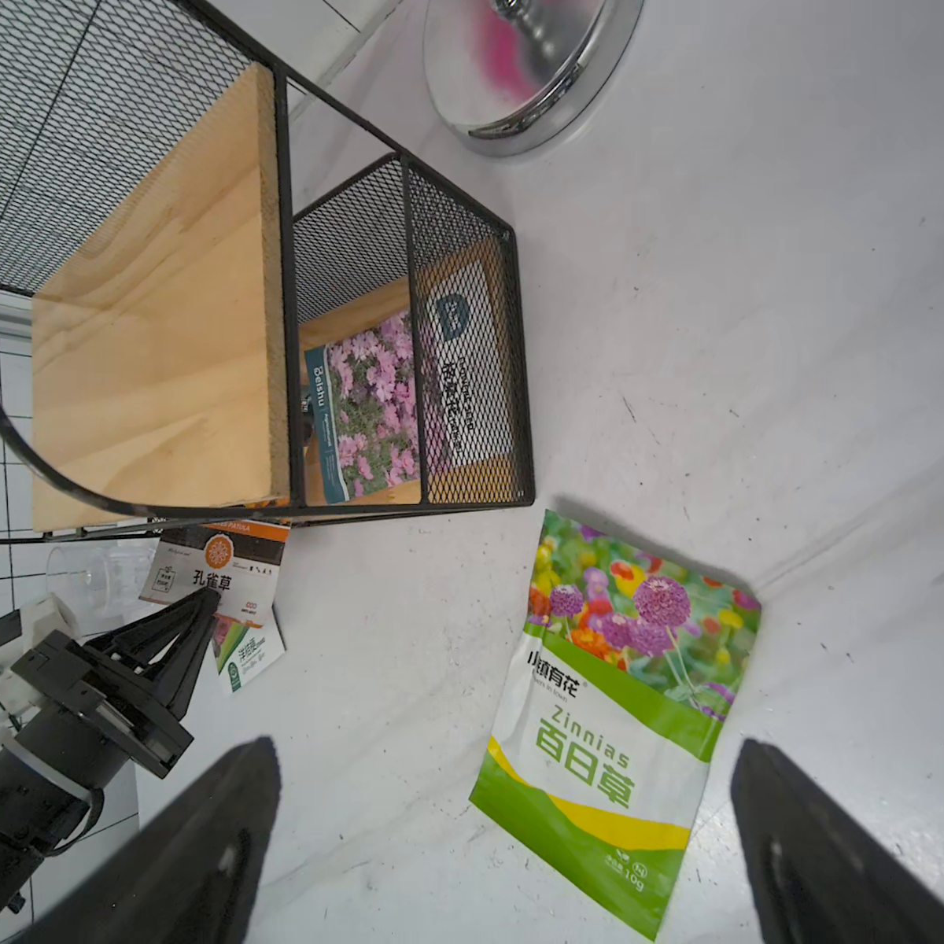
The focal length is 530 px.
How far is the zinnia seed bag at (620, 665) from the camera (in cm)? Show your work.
Real span ~ 17.8 cm
Opposite edges: (554, 867), (656, 557)
Span in the image = sqrt((656 - 554)**2 + (867 - 557)**2) = 326 px
Depth = focal length * real span / span in the image = 530 * 17.8 / 326 = 28.9 cm
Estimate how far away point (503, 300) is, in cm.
31.4
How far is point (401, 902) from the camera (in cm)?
37.8
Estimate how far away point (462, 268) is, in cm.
29.3
